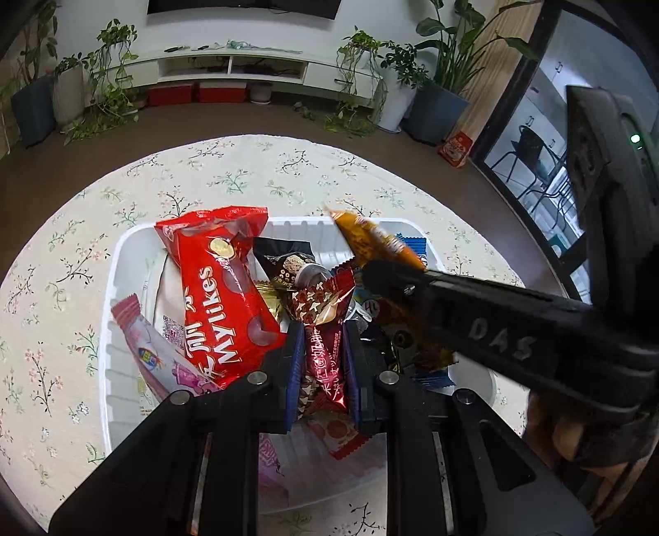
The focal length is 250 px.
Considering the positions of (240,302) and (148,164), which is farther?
(148,164)

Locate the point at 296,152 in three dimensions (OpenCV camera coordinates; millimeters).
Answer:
(-40, -184, 385)

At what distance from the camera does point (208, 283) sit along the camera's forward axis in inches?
6.30

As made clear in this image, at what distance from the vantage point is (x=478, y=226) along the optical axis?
1.427 metres

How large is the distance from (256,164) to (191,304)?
0.258 metres

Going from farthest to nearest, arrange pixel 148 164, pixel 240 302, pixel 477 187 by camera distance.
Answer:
pixel 477 187 → pixel 148 164 → pixel 240 302

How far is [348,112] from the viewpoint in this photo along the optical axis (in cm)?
156.9

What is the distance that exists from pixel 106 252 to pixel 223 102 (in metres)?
1.800

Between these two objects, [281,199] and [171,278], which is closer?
[171,278]

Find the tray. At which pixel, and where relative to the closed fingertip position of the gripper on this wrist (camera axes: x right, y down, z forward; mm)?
[107, 313], offset (-146, -3, -3)

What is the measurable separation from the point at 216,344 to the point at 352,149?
152.5cm

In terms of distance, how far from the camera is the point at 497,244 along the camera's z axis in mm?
1404

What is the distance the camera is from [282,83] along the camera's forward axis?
1.526 meters

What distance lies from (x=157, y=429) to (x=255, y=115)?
1780 mm

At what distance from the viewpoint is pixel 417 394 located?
0.220 ft

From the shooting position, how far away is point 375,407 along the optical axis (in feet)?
0.223

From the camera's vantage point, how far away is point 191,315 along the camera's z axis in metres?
0.153

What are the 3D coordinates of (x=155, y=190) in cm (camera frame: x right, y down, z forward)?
(-21.7, -9.9, 27.1)
